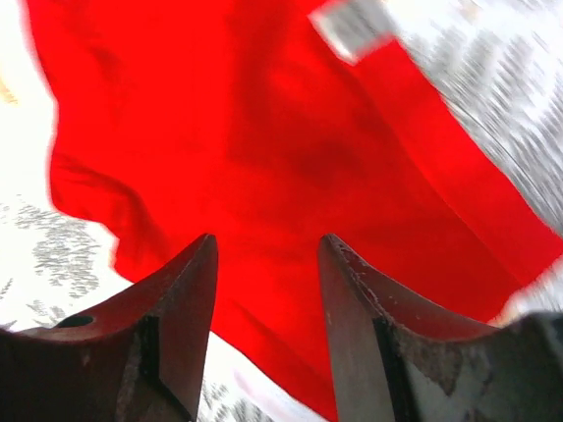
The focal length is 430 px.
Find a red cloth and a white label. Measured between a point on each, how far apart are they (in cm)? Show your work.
Red cloth: at (249, 141), depth: about 24.0 cm
White label: at (353, 24), depth: about 24.3 cm
Offset in the image plane: about 9.1 cm
Depth offset = 24.3 - 24.0 = 0.3 cm
Total distance = sqrt(offset in the image plane^2 + depth offset^2) = sqrt(9.1^2 + 0.3^2) = 9.1 cm
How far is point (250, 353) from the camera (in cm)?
25.6
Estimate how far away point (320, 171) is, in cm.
24.2
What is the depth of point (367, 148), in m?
0.242
